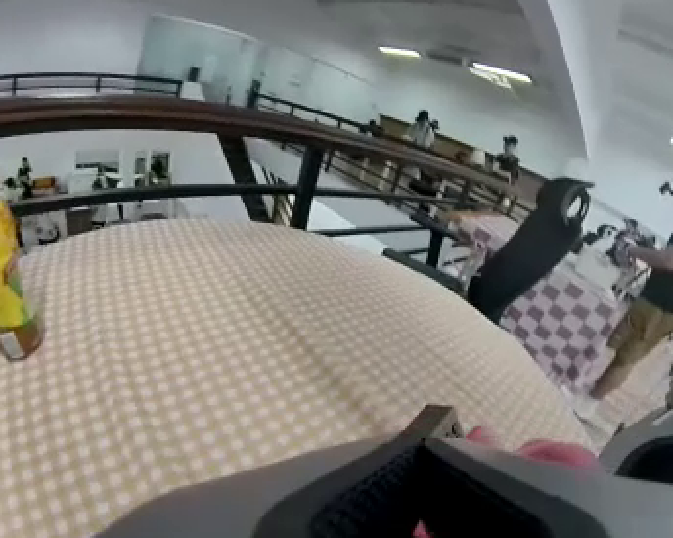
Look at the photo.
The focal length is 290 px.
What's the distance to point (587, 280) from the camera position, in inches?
46.7
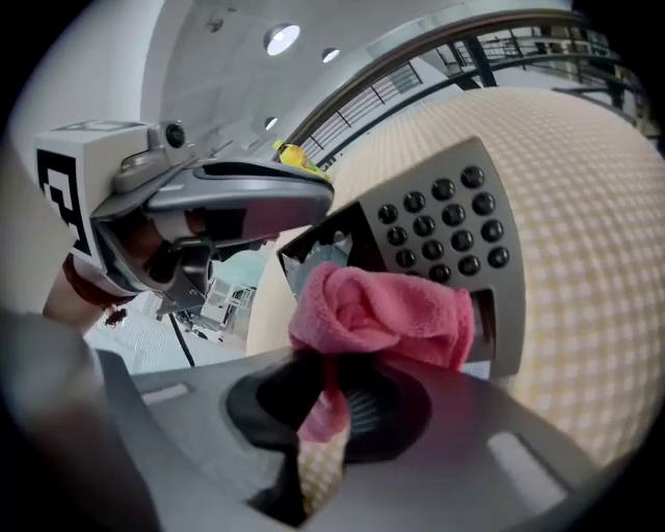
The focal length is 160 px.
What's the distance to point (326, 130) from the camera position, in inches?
191.5
